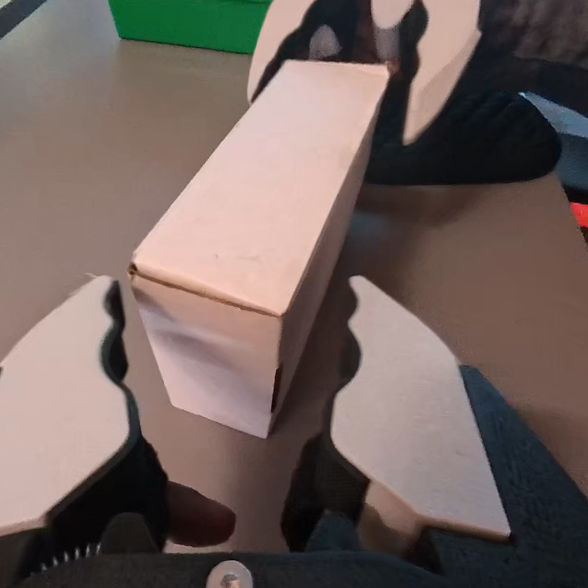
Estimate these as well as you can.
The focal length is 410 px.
If you stretched a string from the spot at pixel (269, 328) straight to the spot at pixel (309, 396), how long would it be?
I'd say 10.5cm.

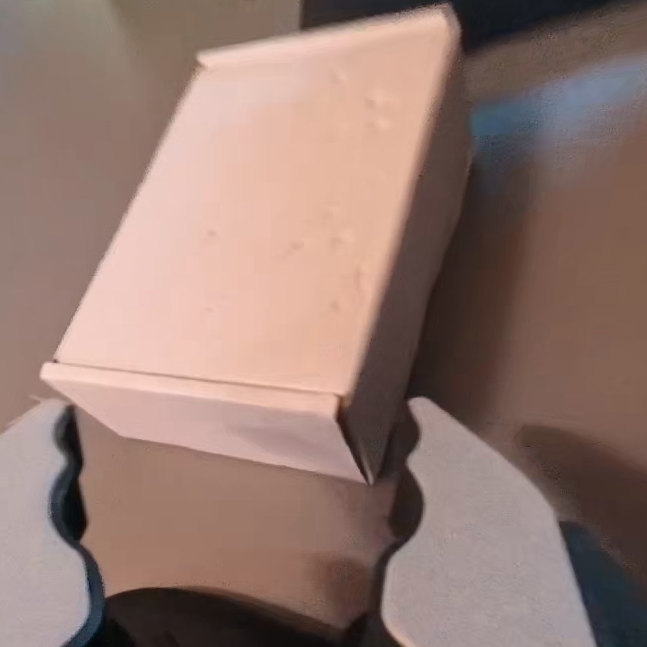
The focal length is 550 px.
If you stretched a string from the spot at pixel (344, 233) straight to the spot at pixel (114, 414), how long would it be?
I'd say 9.9cm.

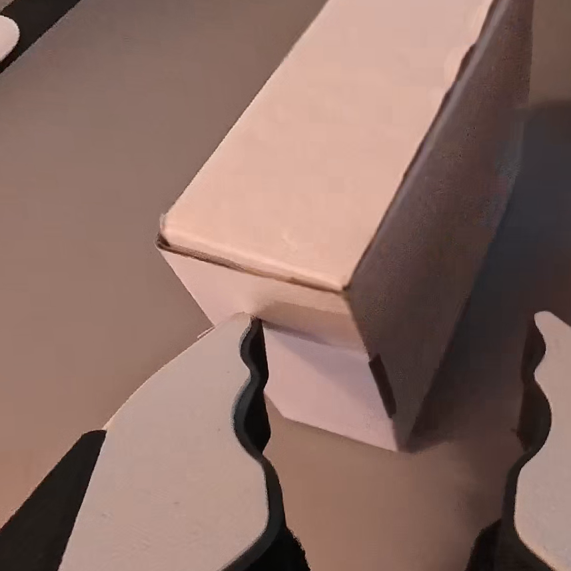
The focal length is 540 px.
If you stretched a string from the spot at pixel (524, 483) straight to the spot at pixel (470, 222), how long would it be?
I'd say 13.4cm.

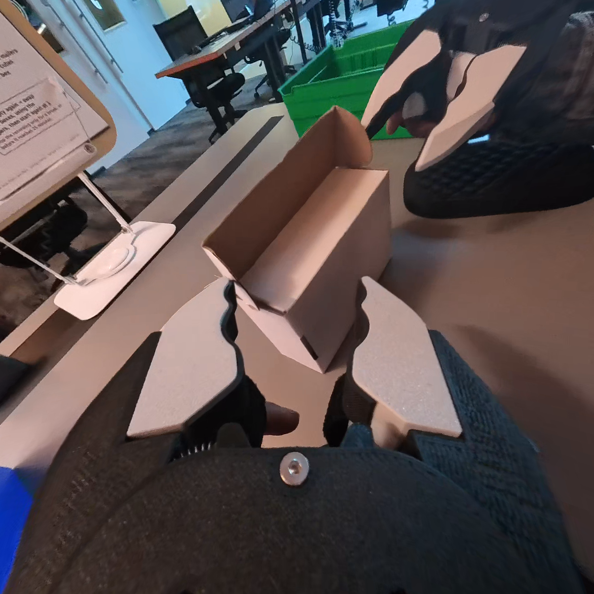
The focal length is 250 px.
If you stretched a string from the spot at pixel (228, 257) straight to the spot at pixel (346, 144), how long would it be?
I'd say 13.6cm.

